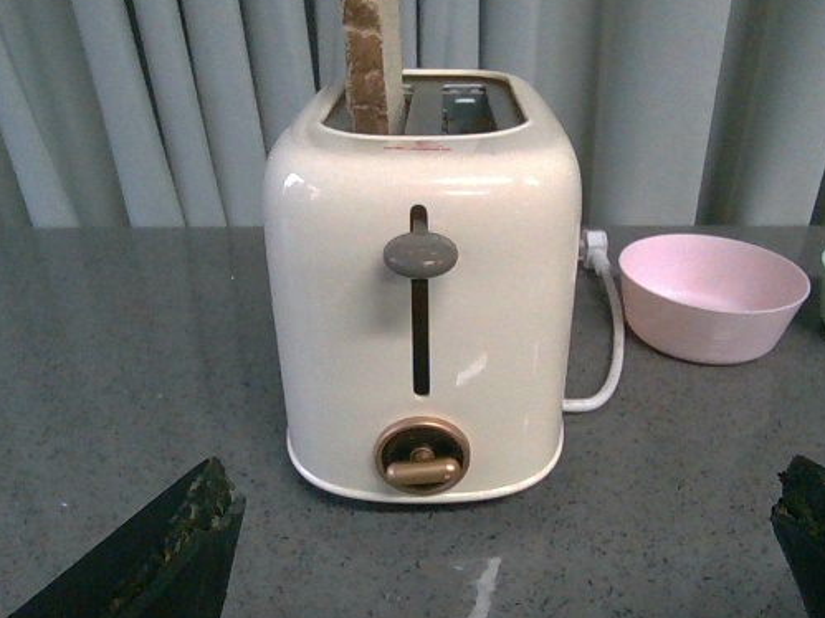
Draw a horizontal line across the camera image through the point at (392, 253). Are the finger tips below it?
yes

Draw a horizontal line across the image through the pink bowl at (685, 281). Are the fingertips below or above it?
below

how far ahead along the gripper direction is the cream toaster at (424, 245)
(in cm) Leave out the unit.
12

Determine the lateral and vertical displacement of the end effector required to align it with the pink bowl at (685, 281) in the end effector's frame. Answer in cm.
18 right / 14 down

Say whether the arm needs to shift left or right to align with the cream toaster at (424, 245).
left

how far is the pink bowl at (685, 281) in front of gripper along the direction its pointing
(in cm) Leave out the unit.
36

